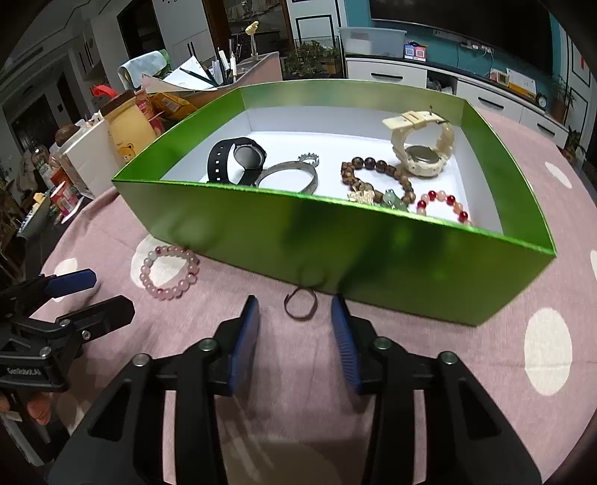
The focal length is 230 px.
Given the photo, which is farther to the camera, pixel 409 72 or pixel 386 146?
pixel 409 72

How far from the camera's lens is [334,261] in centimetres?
10.2

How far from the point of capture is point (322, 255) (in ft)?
0.34

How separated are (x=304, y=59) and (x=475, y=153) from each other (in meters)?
1.90

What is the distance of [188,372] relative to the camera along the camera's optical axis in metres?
0.06

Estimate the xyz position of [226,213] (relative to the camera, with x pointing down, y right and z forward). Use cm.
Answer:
(-1.3, -3.2, 10.5)

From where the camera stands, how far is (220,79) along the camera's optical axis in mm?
349

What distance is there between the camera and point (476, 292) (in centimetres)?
7.8

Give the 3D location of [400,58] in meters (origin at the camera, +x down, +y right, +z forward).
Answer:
(-1.316, 0.753, 1.109)

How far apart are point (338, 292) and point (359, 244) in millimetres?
49

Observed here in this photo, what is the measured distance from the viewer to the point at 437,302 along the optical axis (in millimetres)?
96

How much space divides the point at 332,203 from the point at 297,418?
104 mm

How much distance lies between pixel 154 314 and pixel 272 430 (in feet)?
0.38

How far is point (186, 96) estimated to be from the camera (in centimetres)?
32.9

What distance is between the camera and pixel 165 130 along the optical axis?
1.185 ft

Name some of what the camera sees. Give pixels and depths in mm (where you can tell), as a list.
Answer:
- small dark ring (300, 305)
- cream watch (421, 143)
- black watch (238, 159): 215 mm
- metal bangle (287, 179)

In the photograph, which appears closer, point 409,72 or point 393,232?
point 393,232

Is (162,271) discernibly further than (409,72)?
No
